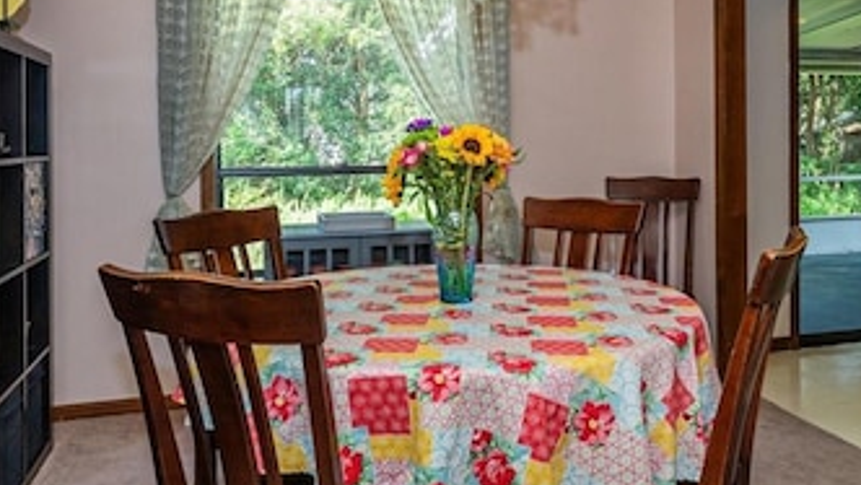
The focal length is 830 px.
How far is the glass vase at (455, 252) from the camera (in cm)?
215.0
